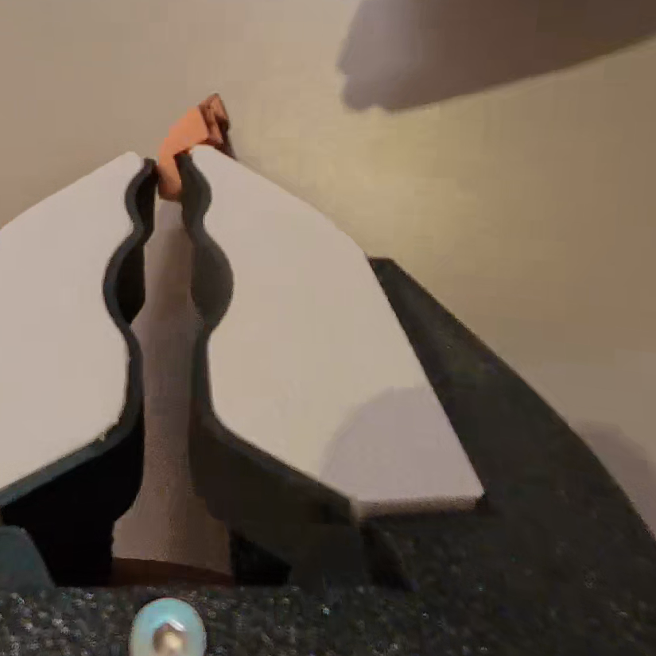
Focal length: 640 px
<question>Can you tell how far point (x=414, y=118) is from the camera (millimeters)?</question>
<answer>145mm.</answer>
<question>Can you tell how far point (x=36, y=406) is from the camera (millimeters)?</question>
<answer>71mm.</answer>
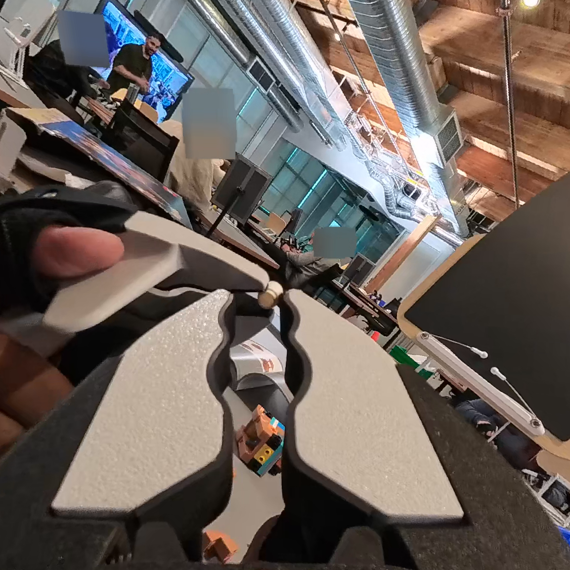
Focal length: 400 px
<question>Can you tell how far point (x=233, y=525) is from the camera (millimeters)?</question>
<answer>240mm.</answer>
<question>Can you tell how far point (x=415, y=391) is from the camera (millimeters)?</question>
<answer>88mm.</answer>
